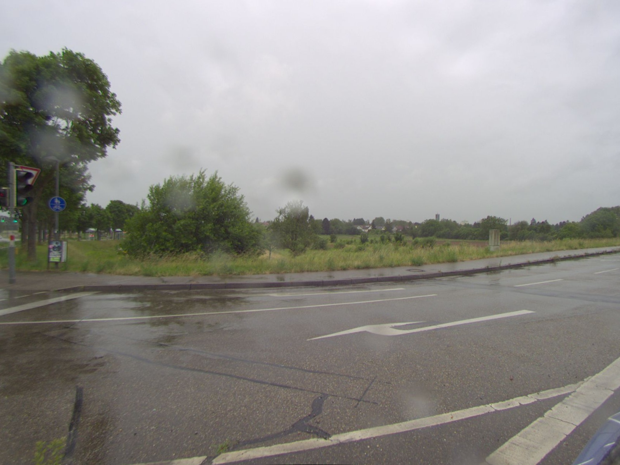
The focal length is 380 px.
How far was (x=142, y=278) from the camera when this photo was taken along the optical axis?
1259 centimetres

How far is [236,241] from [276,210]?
27.6 metres

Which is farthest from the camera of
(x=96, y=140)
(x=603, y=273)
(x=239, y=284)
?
(x=96, y=140)

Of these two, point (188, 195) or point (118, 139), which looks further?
point (188, 195)

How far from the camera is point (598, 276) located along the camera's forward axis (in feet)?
41.9

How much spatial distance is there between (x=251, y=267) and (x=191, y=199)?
878 centimetres

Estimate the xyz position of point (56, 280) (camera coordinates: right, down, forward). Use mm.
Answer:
(-8073, 1465, 12309)

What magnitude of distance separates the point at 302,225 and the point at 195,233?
89.8 feet

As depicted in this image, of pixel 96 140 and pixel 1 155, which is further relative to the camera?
pixel 96 140

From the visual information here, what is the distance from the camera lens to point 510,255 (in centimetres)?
2048

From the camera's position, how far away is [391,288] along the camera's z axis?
1061cm

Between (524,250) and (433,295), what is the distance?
1644 centimetres

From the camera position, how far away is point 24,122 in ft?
51.7

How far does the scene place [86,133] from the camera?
56.6 ft

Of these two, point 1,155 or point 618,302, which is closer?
point 618,302

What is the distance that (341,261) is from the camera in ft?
51.7

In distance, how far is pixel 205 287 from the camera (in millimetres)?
11277

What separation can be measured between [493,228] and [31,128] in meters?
24.8

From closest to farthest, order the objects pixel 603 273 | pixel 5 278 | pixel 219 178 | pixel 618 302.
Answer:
1. pixel 618 302
2. pixel 5 278
3. pixel 603 273
4. pixel 219 178

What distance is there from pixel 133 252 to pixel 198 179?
524 centimetres

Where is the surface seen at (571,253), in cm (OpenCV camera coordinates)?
(1520, 119, 2233)

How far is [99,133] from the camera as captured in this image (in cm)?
1955

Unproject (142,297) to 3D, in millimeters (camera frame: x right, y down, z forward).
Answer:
(-4160, 1557, 9583)
